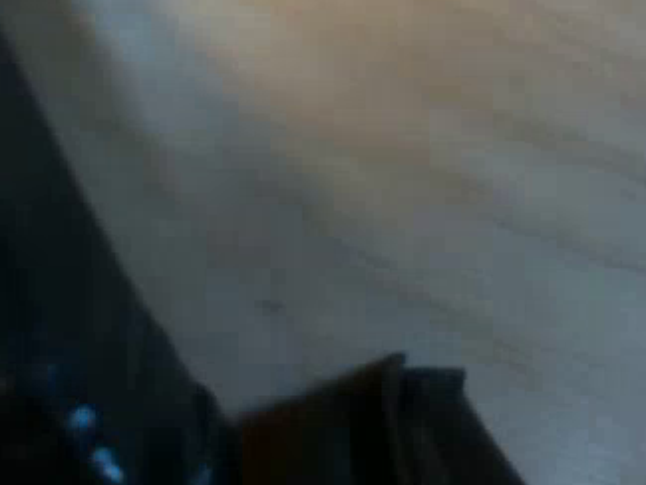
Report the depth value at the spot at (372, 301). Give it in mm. Approx. 110 mm.
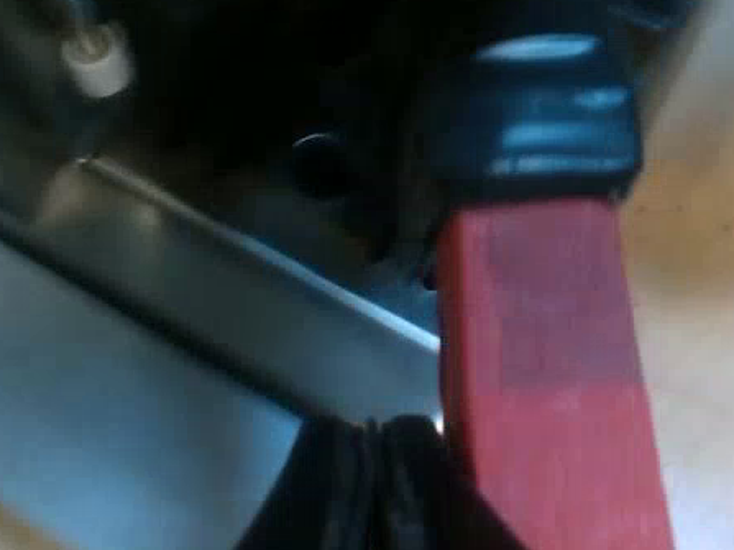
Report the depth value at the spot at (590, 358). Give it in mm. Approx. 103 mm.
